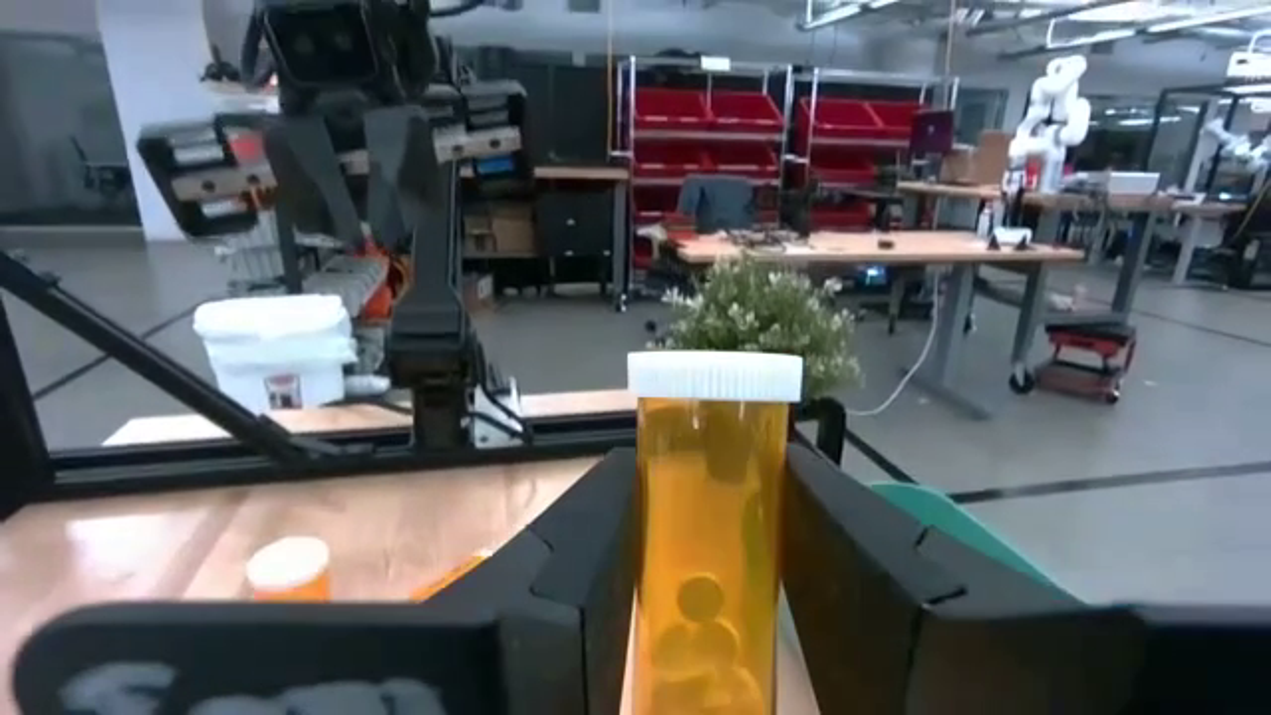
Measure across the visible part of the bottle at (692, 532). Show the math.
Physical size ≈ 1.9 cm
Opposite edges: (642, 532), (779, 532)
Size in the image = 779 - 642 = 137 px
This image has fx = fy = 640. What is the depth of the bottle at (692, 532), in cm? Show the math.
Distance from the camera = focal length * physical size / size in the image = 640 * 1.9 / 137 = 8.9 cm
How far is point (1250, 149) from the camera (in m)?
4.003
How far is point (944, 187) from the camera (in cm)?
352.3
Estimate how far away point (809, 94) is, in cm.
463.7
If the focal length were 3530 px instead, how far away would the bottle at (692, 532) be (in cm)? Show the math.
Distance from the camera = focal length * physical size / size in the image = 3530 * 1.9 / 137 = 49.0 cm
